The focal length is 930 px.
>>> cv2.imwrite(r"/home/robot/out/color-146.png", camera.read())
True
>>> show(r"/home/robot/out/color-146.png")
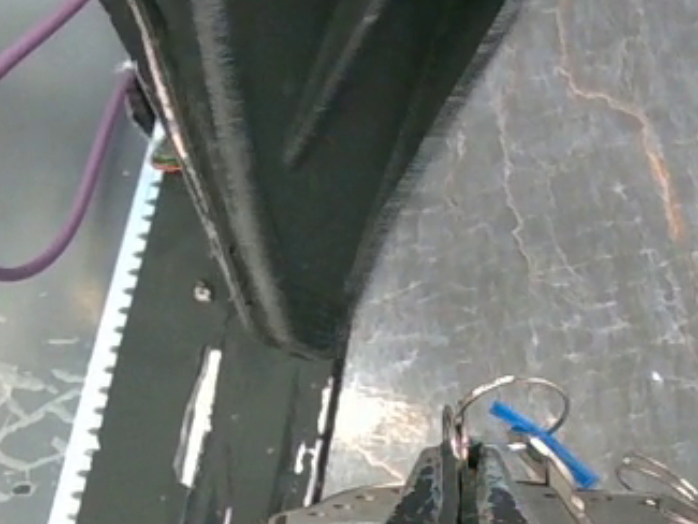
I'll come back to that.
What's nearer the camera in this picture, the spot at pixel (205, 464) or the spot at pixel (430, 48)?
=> the spot at pixel (430, 48)
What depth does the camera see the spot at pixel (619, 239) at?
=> 488mm
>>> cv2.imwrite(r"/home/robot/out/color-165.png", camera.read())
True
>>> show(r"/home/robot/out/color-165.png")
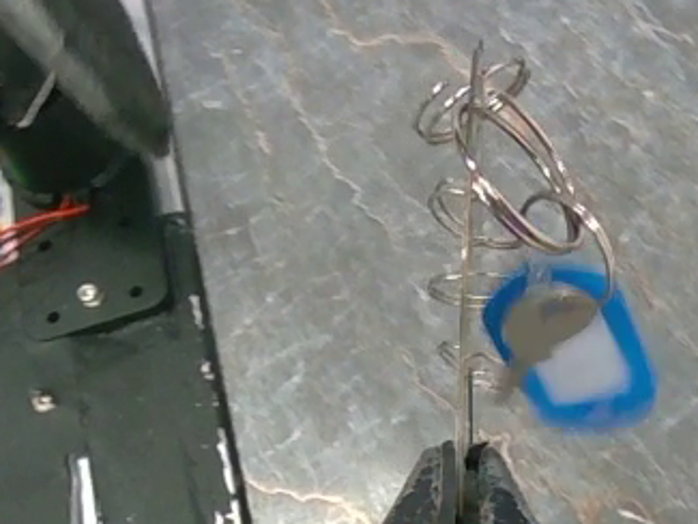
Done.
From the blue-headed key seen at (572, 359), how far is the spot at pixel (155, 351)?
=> 188mm
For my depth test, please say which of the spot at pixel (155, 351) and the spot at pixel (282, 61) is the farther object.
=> the spot at pixel (282, 61)
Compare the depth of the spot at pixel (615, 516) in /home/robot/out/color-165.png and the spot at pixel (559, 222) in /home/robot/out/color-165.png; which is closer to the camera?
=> the spot at pixel (615, 516) in /home/robot/out/color-165.png
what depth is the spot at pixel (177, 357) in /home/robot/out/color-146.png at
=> 492mm
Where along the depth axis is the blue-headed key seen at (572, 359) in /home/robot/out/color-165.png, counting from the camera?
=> 388mm
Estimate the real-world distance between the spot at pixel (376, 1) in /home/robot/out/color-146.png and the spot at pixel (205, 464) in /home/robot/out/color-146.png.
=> 344mm
